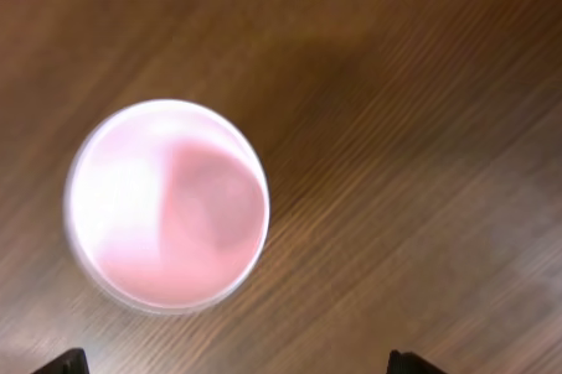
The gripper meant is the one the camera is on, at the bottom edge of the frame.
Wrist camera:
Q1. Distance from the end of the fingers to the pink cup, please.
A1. 0.145 metres

